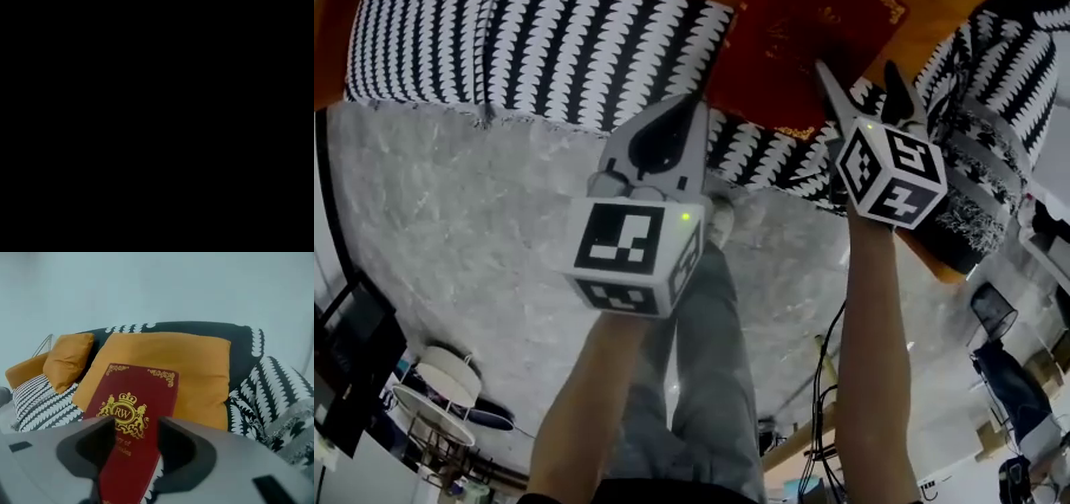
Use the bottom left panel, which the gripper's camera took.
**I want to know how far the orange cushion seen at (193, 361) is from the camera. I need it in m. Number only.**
0.25

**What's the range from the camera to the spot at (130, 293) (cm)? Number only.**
39

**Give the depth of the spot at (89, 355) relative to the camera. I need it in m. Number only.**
0.54

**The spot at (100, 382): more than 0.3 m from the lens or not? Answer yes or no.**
No

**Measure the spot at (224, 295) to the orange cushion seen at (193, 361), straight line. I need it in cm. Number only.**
33

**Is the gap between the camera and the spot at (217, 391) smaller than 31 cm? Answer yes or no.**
Yes

